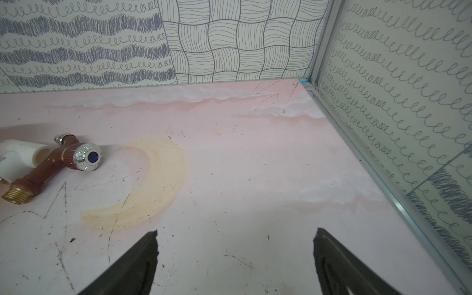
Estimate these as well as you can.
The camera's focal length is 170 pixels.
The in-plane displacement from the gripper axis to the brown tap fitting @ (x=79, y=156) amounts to 0.215m to the left and 0.028m down.
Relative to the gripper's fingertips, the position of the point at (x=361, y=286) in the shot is lower.
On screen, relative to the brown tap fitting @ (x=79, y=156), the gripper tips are lower.
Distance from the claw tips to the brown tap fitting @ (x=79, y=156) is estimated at 0.254m.
